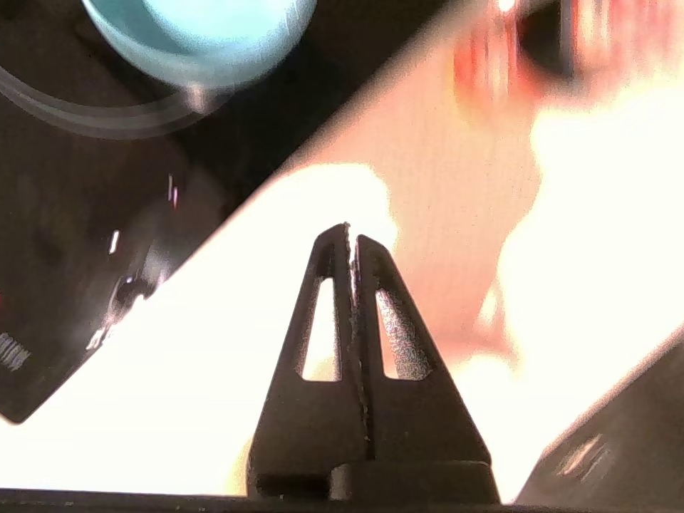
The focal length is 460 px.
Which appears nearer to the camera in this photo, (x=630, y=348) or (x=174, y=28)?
(x=174, y=28)

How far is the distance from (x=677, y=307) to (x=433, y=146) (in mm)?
227

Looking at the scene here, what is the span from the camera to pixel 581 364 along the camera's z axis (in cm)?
36.5

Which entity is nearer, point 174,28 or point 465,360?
point 174,28

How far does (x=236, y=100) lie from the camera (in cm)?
28.8

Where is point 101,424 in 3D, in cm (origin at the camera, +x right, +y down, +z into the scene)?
(-16.9, 11.8, 30.9)

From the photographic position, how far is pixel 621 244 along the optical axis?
1.146 feet

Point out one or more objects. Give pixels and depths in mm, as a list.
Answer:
- light blue bowl (200,35): 254 mm

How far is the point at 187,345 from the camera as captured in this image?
310 mm

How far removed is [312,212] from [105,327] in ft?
0.522

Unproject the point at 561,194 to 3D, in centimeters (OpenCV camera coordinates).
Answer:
(15.1, -4.3, 33.5)

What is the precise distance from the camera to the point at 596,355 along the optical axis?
365 mm

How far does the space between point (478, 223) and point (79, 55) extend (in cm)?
27.9

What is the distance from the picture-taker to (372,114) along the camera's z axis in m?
0.303

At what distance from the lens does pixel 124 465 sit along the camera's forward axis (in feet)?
1.042

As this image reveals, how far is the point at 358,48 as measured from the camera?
0.294 metres

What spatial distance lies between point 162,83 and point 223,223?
3.71 inches

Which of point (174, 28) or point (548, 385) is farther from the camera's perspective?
point (548, 385)
